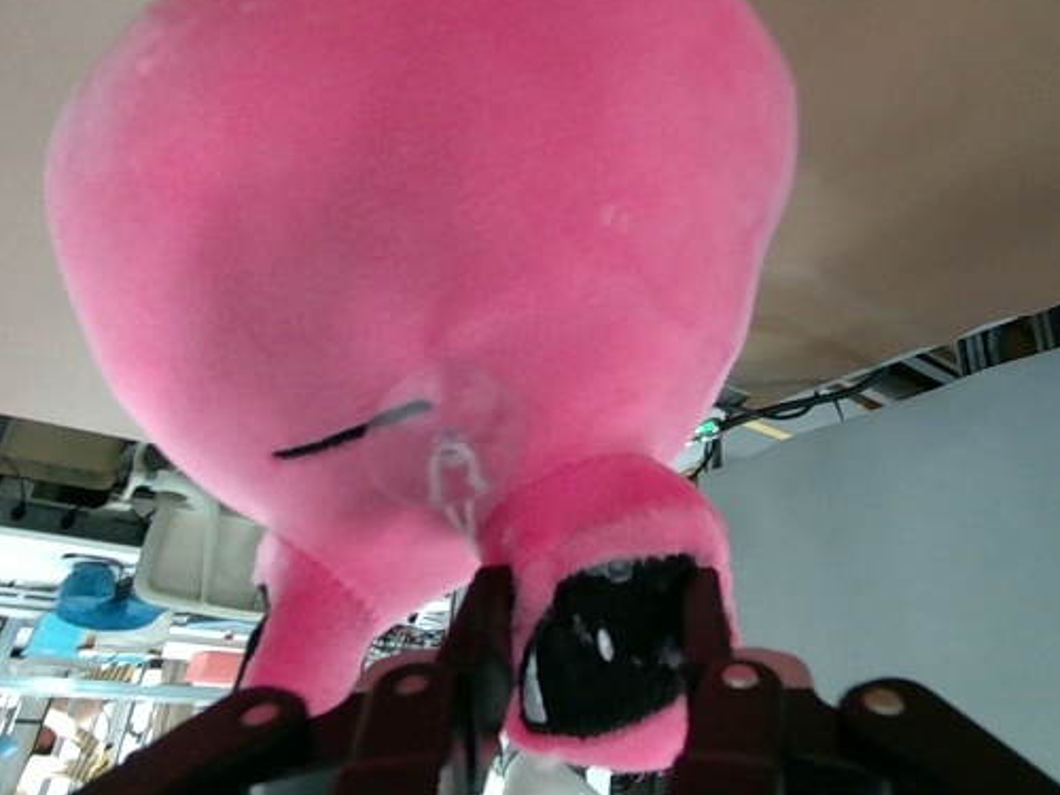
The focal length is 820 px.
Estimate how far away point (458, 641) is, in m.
0.131
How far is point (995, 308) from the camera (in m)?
0.823
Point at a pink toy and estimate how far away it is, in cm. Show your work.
Position in the image: (416, 196)
Edges: (57, 247), (733, 355)
Size in pixels = √((733 - 57)² + (355 - 247)²) = 685 px
True size ≈ 13.0 cm
Depth = focal length × true size / size in pixels = 820 × 13.0 / 685 = 15.6 cm
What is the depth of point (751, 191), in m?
0.169
